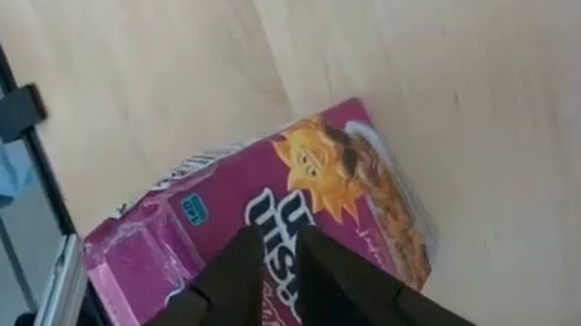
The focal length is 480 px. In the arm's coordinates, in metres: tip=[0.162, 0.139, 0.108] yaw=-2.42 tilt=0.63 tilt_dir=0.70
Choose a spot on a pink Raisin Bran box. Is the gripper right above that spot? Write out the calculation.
Pink Raisin Bran box: pixel (304, 176)
Where the gripper would land: (412, 137)
Offset right in the picture ≈ -0.012 m
Offset up in the picture ≈ 0.003 m
Picture right, in the arm's axes = (cos(yaw), sin(yaw)) = (cos(-2.42), sin(-2.42)) = (-0.751, -0.661)
Picture up, in the arm's axes = (-sin(yaw), cos(yaw)) = (0.661, -0.751)
Move = offset right × picture right + offset up × picture up = -0.012 × (-0.751, -0.661) + 0.003 × (0.661, -0.751) = (0.011, 0.006) m
Target = tip + move = (0.162, 0.139) + (0.011, 0.006) = (0.173, 0.145) m
Length of the move = √(0.011² + 0.006²) = 0.013 m
Lined up (within 0.02 m)? 0.013 < 0.02, so yes
